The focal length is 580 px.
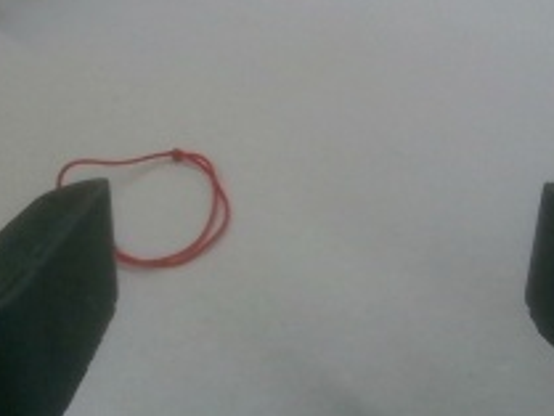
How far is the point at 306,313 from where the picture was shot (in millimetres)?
175

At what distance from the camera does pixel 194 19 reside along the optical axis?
0.936 ft

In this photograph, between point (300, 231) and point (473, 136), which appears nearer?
point (300, 231)

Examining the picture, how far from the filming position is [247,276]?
0.185 meters

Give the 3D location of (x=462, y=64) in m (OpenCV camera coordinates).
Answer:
(0.080, -0.062, 0.245)

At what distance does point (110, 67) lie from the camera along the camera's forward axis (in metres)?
0.264

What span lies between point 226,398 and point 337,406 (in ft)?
0.099

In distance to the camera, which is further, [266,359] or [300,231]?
[300,231]

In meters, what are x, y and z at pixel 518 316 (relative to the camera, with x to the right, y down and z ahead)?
(0.070, 0.031, 0.169)

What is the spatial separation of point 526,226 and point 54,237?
15.8 cm

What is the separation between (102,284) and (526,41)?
22.9 centimetres

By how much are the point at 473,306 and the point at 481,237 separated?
2.6 cm

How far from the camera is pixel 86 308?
0.085m

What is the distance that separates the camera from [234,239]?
0.639ft

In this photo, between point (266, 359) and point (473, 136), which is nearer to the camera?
point (266, 359)

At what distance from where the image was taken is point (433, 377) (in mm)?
159

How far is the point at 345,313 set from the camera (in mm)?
174
